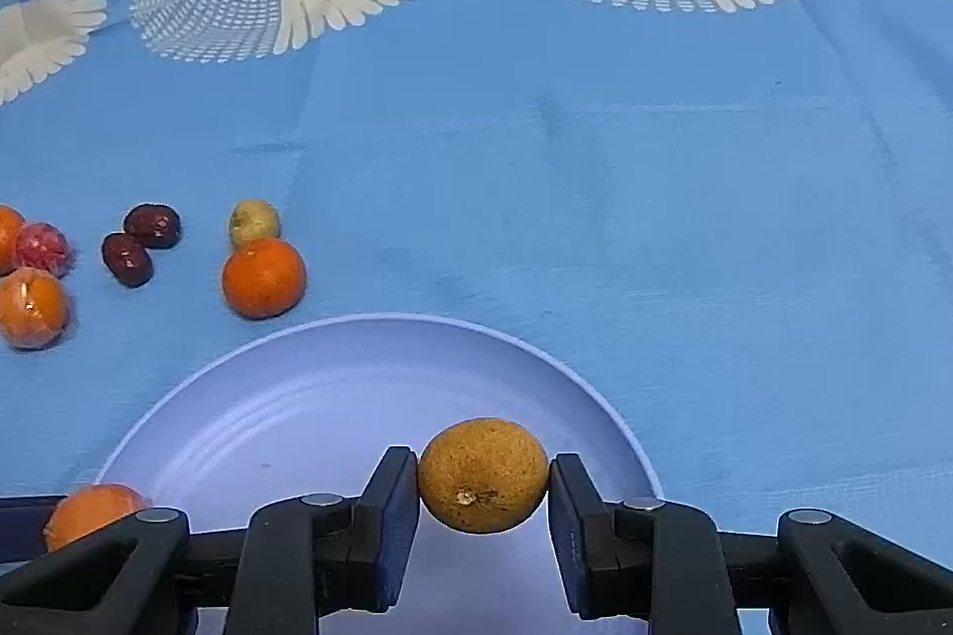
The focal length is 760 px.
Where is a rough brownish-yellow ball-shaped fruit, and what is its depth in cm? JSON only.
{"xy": [482, 473], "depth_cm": 13.6}
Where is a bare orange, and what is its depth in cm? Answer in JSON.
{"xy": [265, 275], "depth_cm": 31.0}
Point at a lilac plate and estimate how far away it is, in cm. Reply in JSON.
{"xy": [298, 410], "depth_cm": 27.4}
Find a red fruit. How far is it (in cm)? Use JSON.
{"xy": [41, 248], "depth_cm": 34.1}
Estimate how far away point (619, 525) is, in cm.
10.4
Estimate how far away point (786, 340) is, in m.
0.277
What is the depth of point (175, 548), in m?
0.083
